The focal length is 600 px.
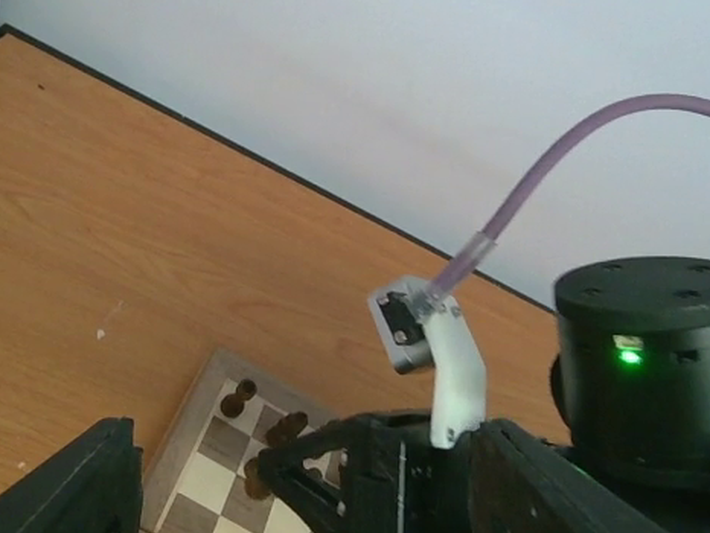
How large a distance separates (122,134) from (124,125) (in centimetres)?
1.5

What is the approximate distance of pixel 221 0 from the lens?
0.574 metres

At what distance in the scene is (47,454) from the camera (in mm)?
361

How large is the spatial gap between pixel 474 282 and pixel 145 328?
419 millimetres

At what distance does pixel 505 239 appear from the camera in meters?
0.761

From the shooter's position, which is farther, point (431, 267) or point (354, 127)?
point (431, 267)

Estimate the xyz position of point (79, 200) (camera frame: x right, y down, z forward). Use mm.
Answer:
(-238, -57, 492)

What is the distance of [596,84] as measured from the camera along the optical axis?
608 mm

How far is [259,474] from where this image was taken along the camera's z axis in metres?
0.306

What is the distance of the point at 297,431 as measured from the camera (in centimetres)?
41.0

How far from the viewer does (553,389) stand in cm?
22.3

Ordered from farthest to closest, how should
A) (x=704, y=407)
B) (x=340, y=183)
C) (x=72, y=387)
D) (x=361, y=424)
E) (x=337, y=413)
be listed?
(x=340, y=183) > (x=337, y=413) > (x=72, y=387) > (x=361, y=424) > (x=704, y=407)

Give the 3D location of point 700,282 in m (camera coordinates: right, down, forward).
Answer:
(0.108, 0.005, 0.197)

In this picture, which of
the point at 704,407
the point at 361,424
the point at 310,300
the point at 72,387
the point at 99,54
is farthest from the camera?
the point at 99,54

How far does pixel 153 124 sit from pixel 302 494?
44.7cm

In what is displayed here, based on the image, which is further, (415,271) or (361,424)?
(415,271)

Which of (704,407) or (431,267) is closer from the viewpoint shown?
(704,407)

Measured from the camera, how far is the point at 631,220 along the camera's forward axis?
2.373ft

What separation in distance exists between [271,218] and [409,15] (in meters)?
0.240

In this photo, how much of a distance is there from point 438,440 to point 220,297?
30.3cm

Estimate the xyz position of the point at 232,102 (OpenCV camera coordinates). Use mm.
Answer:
(-138, -184, 655)

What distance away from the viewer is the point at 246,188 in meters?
0.619

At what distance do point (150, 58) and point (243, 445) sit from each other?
1.426ft
